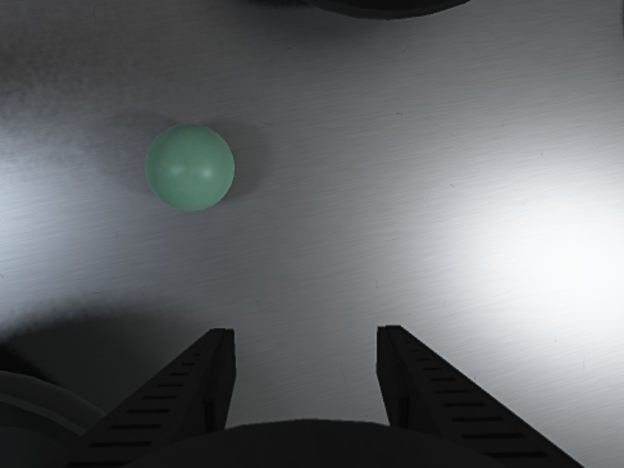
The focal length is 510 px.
The ball at (190, 167) is how far from the camera? Tell me briefly.
=> It's about 23 centimetres away.
How far is the surface at (224, 307) from where the picture was taken? Tell me briefly.
=> It's 28 centimetres away.
Assess if the surface at (461, 213) is at a larger distance from the camera than the surface at (10, 278). Return a boolean.
=> True
I'm trying to figure out if the surface at (606, 413) or the surface at (419, 142) is closer to the camera. Which? Tell me briefly.
=> Should be the surface at (419, 142).
Depth of the surface at (505, 176) from the viewer? Tell me briefly.
=> It's about 30 centimetres away.
